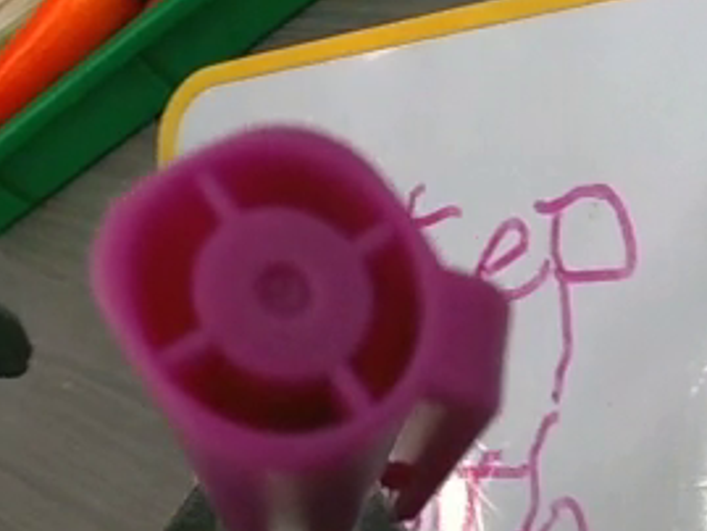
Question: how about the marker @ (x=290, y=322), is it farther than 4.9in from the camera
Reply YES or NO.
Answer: NO

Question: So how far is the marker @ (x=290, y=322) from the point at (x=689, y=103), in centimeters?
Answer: approx 20.1cm

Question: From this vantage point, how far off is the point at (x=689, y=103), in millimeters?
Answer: The camera is 236mm from the point at (x=689, y=103).

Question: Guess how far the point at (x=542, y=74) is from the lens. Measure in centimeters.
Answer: I'd say 25.4cm.

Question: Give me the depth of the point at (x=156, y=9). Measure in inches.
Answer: Roughly 21.8in from the viewpoint.

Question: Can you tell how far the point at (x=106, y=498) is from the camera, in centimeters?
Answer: Its depth is about 49.7cm.

